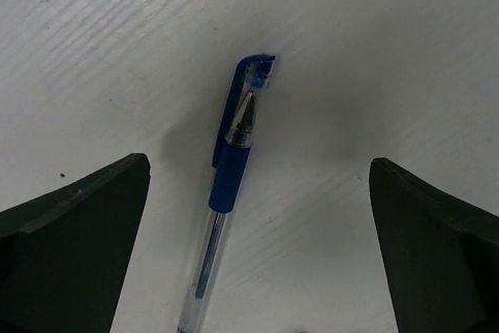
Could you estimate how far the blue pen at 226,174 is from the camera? 0.154 m
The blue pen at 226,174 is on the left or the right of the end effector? left
